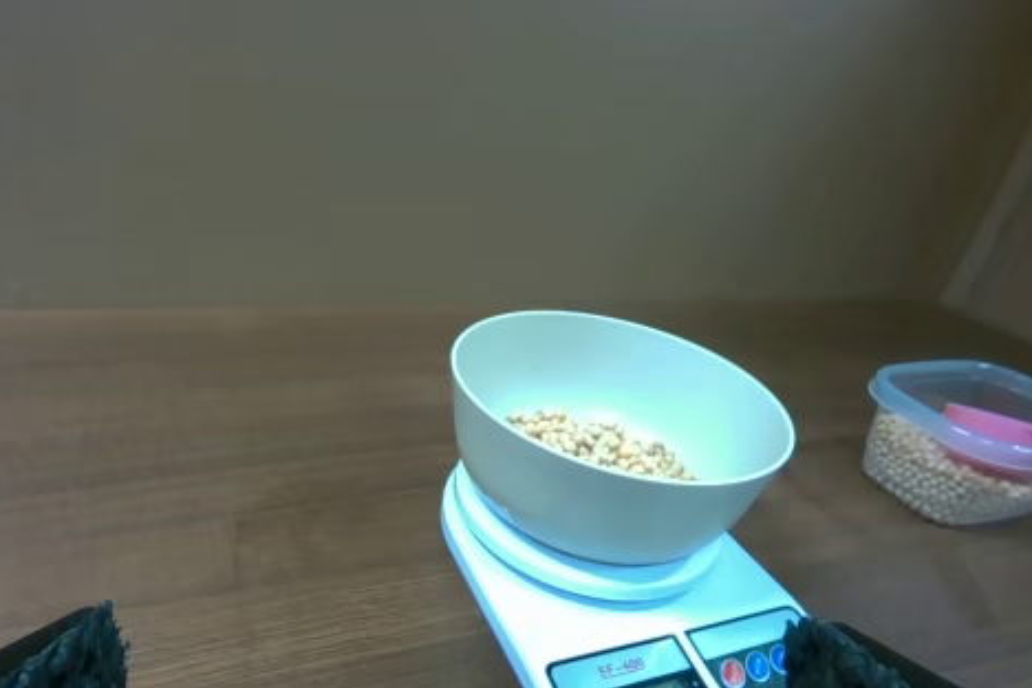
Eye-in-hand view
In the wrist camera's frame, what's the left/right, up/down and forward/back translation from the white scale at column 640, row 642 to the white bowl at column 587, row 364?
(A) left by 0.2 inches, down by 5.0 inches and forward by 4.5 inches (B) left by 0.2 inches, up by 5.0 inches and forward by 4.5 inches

B

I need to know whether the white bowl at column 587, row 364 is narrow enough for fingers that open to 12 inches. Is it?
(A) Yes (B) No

A

